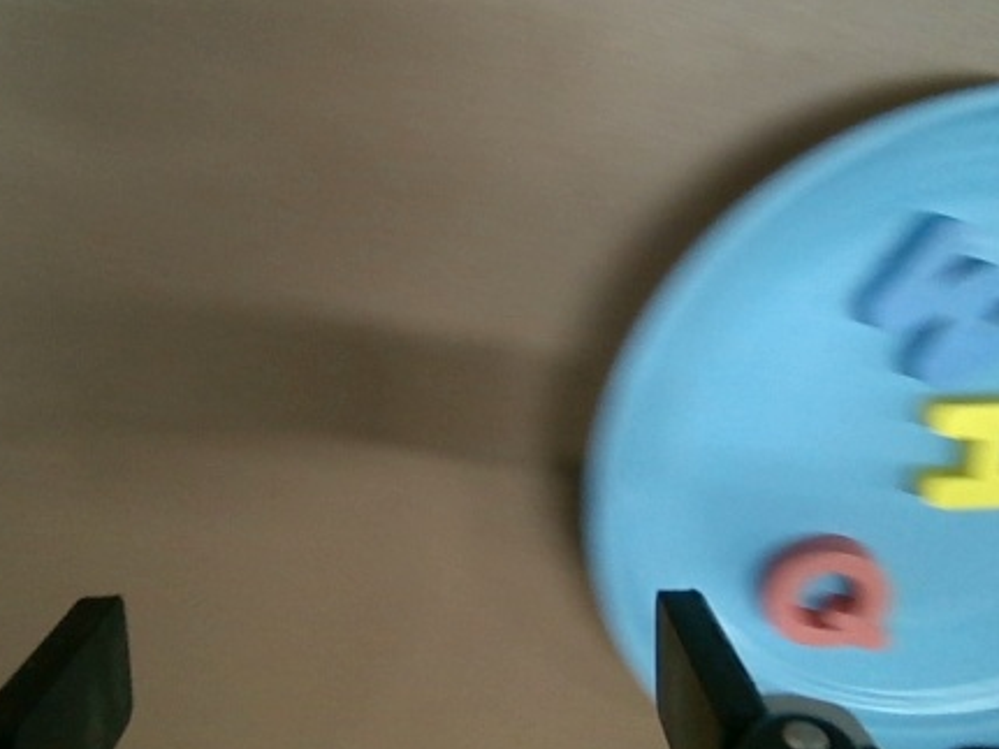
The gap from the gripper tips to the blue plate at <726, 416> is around 4.3 in.
